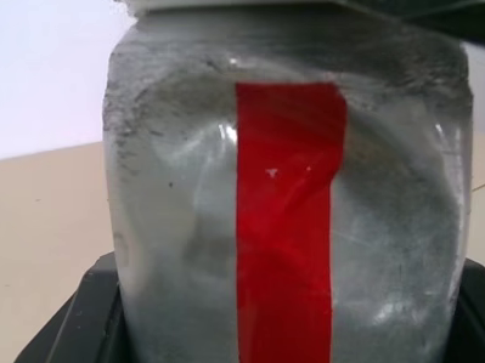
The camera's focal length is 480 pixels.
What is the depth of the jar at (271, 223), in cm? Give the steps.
Actual size ≈ 4.5 cm
Edges: (113, 226), (466, 221)
Size in the image = √((466 − 113)² + (226 − 221)²) = 353 px
Distance = focal length × actual size / size in the image = 480 × 4.5 / 353 = 6.1 cm
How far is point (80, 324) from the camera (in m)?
0.066
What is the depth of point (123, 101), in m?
0.060
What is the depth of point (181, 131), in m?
0.059
